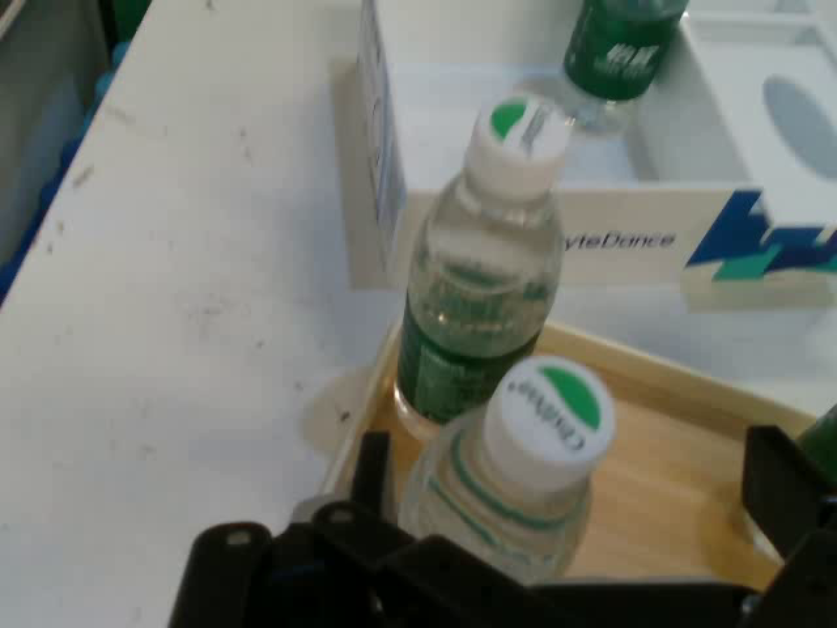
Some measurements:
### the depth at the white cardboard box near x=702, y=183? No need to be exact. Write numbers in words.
forty-two centimetres

